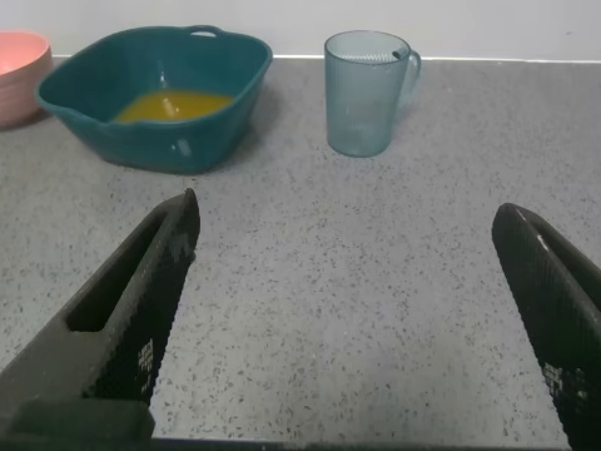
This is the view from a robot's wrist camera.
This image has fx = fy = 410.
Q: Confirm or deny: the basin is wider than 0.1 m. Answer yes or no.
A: Yes
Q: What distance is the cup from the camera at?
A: 0.388 m
